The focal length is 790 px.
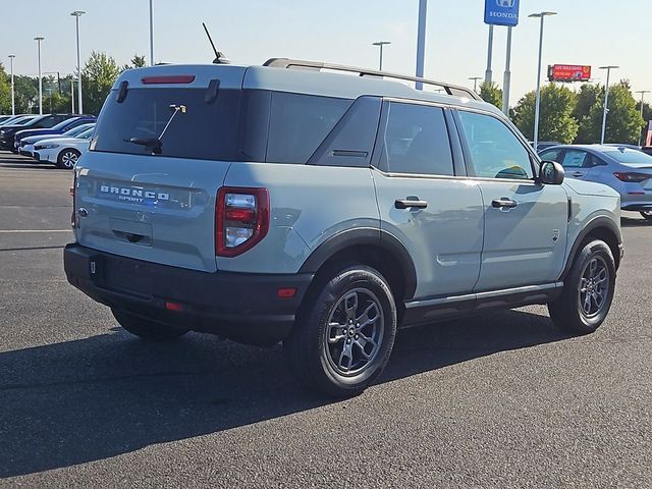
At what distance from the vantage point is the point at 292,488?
3.68 meters

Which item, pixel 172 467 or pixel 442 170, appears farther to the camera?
pixel 442 170

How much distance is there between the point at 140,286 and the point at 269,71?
149 cm

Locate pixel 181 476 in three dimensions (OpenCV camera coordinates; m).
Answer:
(-0.68, 1.10, 3.77)

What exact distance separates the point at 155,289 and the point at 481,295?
2441 mm

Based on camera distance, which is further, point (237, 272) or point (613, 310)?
point (613, 310)

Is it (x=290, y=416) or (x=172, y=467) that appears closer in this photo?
(x=172, y=467)

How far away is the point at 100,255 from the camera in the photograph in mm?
5012

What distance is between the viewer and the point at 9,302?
7.03m

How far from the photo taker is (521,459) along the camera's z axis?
411 centimetres

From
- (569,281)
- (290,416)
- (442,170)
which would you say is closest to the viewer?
(290,416)

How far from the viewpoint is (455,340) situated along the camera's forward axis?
6512 mm

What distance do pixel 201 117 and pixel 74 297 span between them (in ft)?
10.8

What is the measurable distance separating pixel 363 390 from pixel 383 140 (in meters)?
1.63

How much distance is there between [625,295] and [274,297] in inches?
210

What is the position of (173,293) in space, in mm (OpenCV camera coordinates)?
(-868, 282, 4523)

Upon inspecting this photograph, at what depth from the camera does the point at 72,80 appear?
70000 millimetres

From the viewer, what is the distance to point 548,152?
1658 centimetres

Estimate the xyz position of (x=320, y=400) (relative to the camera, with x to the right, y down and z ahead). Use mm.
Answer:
(-35, 969, 4918)

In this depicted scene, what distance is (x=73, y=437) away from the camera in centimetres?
416

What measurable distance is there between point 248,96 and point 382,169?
104cm

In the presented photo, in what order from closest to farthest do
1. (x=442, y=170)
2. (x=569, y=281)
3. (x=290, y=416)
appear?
(x=290, y=416)
(x=442, y=170)
(x=569, y=281)

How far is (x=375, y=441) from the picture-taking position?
168 inches
